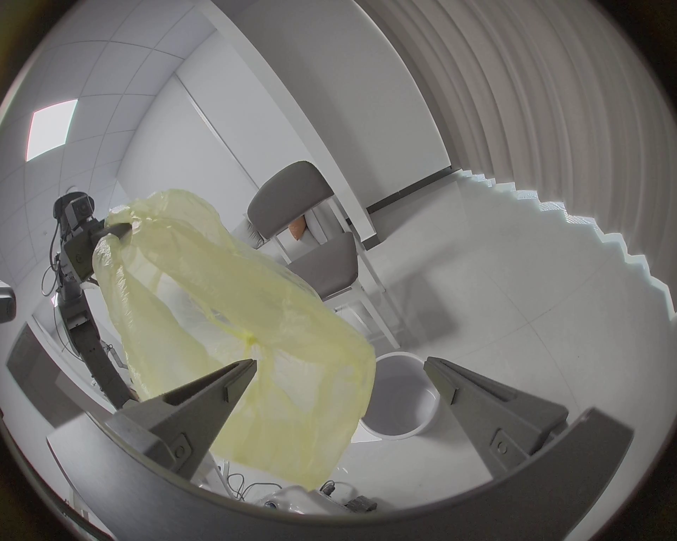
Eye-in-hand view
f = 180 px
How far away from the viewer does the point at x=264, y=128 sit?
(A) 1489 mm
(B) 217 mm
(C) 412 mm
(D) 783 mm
A
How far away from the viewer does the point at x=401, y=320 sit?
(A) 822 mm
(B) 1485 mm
A
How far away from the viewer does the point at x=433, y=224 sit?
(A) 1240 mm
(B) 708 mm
A
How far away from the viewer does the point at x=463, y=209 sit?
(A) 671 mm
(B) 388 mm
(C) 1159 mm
C
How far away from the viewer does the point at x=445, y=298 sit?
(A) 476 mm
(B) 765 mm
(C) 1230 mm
B
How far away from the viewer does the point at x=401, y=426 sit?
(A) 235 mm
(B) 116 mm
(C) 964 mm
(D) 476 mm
D
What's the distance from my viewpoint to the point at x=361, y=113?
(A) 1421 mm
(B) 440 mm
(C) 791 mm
A
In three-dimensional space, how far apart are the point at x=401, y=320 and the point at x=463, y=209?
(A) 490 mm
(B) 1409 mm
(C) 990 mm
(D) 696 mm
C
